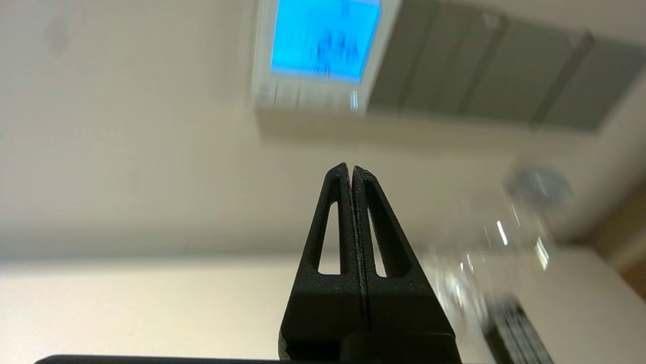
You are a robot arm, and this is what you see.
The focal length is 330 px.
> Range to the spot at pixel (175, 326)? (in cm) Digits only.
27.8
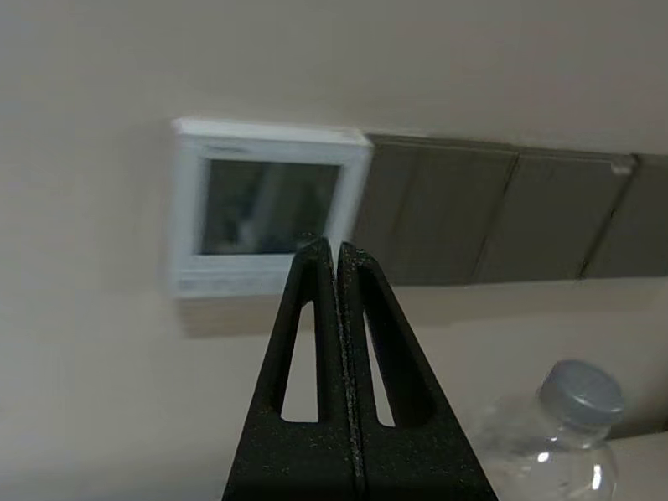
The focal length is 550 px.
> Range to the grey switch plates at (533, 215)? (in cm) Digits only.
31.9
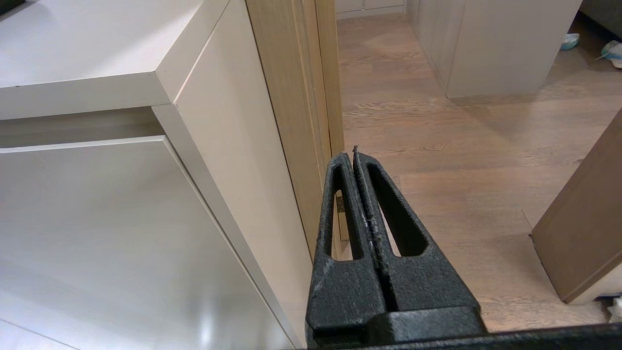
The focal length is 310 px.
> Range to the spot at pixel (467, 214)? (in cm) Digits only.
104.7
